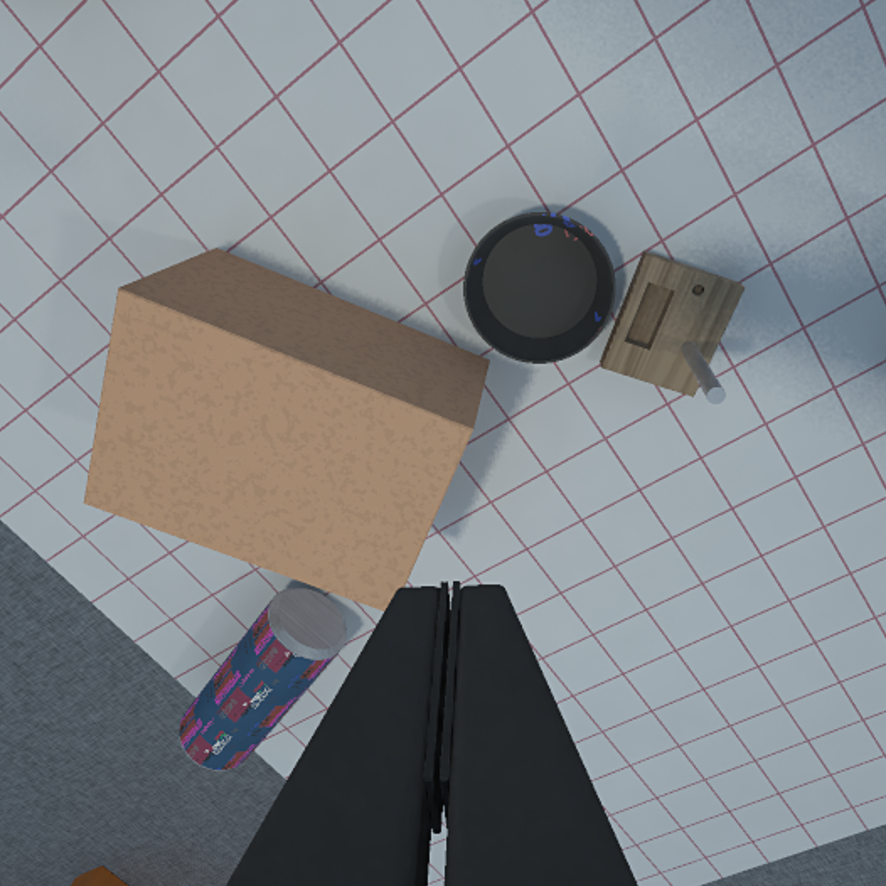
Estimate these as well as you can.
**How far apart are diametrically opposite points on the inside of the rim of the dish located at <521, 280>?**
7 cm.

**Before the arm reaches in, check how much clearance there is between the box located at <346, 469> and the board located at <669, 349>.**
6 cm.

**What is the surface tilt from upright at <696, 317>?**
90°.

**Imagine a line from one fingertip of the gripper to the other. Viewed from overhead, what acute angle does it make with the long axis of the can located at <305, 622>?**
51°.

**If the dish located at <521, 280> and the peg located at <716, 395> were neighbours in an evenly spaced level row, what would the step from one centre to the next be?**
8 cm.

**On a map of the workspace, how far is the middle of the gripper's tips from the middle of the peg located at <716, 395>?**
10 cm.

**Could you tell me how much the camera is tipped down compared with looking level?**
63°.

